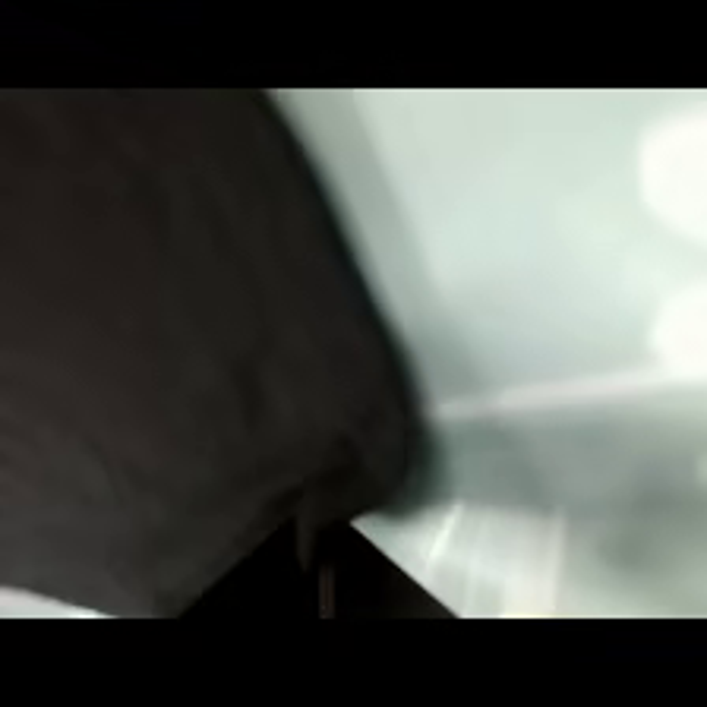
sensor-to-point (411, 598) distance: 138 mm
